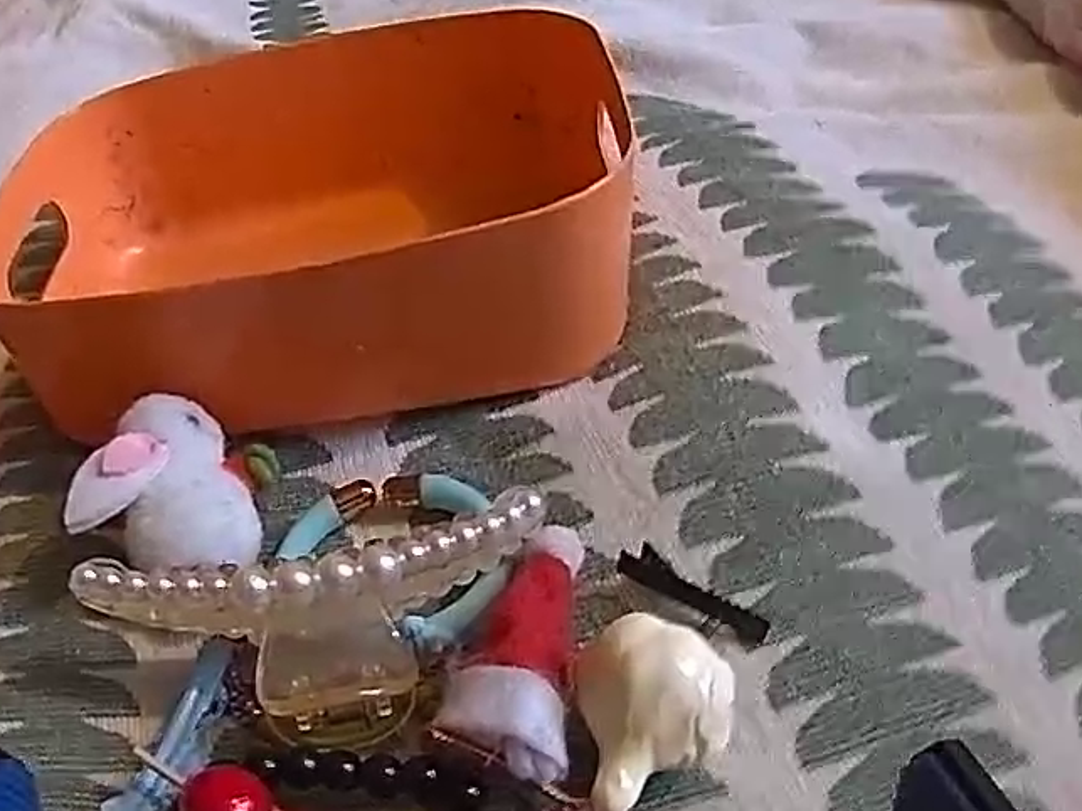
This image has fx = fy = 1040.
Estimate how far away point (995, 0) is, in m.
0.50
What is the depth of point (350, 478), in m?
0.30
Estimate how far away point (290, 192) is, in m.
0.39
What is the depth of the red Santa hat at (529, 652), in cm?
22.4
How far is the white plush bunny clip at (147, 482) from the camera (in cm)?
26.5
